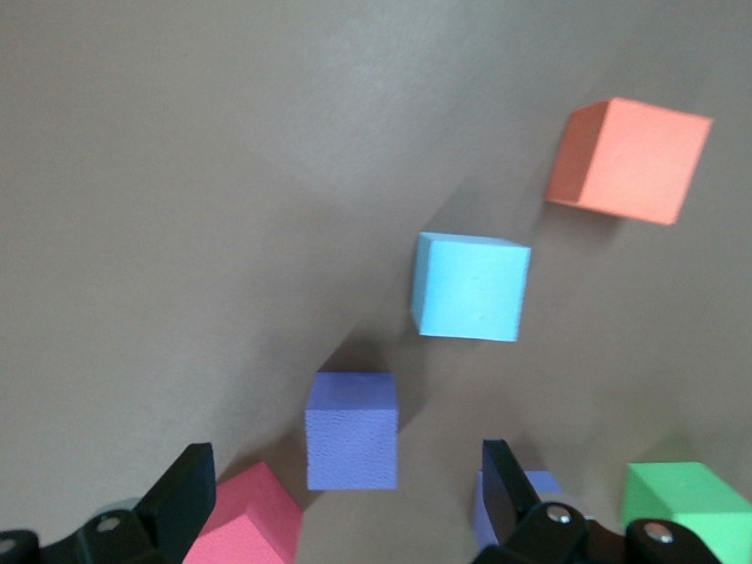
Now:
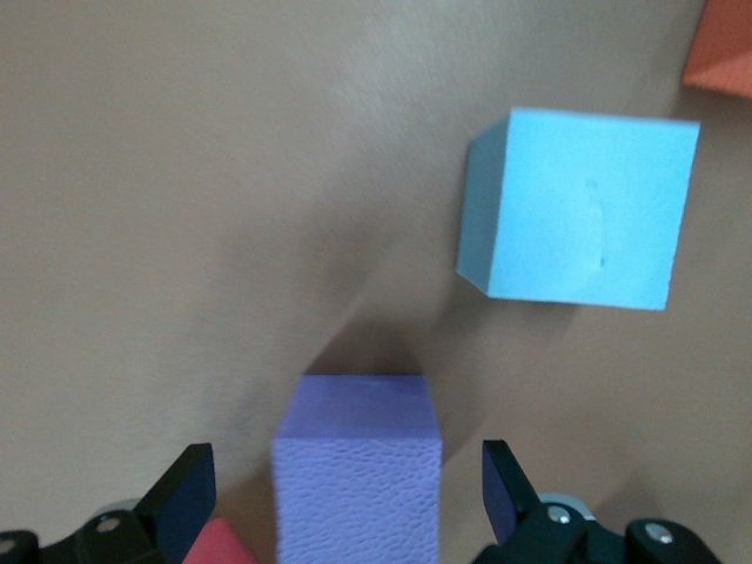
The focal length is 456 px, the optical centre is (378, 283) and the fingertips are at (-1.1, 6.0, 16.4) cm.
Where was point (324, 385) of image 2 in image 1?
[331, 379]
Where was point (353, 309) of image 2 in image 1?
[347, 332]
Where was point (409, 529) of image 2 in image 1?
[379, 459]
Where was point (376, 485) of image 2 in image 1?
[361, 435]
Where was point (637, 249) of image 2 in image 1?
[499, 311]
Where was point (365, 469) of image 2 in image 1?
[355, 426]
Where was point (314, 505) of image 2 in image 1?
[327, 446]
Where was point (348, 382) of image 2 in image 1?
[345, 377]
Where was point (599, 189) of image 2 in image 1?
[479, 280]
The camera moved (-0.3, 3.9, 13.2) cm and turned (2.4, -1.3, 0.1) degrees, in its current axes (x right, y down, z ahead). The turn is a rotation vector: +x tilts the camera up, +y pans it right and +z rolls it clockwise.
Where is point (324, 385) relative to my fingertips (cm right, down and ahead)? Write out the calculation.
Same point in image 1: (331, 379)
Lens distortion: small
Without the rotation = (331, 379) rotated by (-2.4, 1.3, -0.1) degrees = (341, 399)
Shift in x = 341 - 324 = 17 px
Pixels from centre = 341 - 378 = -37 px
Depth = (focal length × move right - pixels from centre × move ahead) / shift = (456 × (-0.3) - (-37) × 13.2) / 17 = (-136.8 - (-488.4)) / 17 = 351.6 / 17 = 20.7 cm
Right of the camera = (x - centre x) × depth / focal length = (324 - 378) × 20.7 / 456 = -2.5 cm
Down from the camera = (y - centre y) × depth / focal length = (385 - 283) × 20.7 / 456 = 4.6 cm
Offset = (right, down, depth) - fingertips = (-2.5, 4.6, 20.7) - (-1.1, 6.0, 16.4) = (-1.4, -1.4, 4.3) cm
Between the fingers? no
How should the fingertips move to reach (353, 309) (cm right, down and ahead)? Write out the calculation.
Same point in image 1: (347, 332)
Lens distortion: small
Without the rotation = (347, 332) rotated by (-2.4, 1.3, -0.1) degrees = (357, 351)
Shift in y = 351 - 309 = 42 px
Pixels from centre = 351 - 283 = 68 px
Depth = (focal length × move down - pixels from centre × move ahead) / shift = (456 × 3.9 - 68 × 13.2) / 42 = (1778.4 - 897.6) / 42 = 880.8 / 42 = 21.0 cm
Right of the camera = (x - centre x) × depth / focal length = (353 - 378) × 21.0 / 456 = -1.2 cm
Down from the camera = (y - centre y) × depth / focal length = (309 - 283) × 21.0 / 456 = 1.2 cm
Offset = (right, down, depth) - fingertips = (-1.2, 1.2, 21.0) - (-1.1, 6.0, 16.4) = (-0.1, -4.8, 4.6) cm
Between the fingers? no
